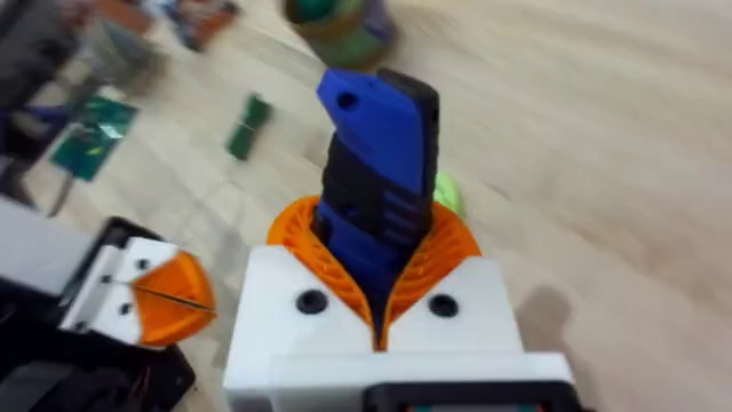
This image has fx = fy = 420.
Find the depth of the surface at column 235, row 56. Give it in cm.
77.9 centimeters or so.
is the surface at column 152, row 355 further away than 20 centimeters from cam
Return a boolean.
true
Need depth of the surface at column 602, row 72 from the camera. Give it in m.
Maybe 0.486 meters.
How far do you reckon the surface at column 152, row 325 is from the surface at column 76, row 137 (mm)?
I get 720 millimeters.
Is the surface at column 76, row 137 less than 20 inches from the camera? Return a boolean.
false
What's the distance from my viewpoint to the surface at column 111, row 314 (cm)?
That's 33.9 centimeters.
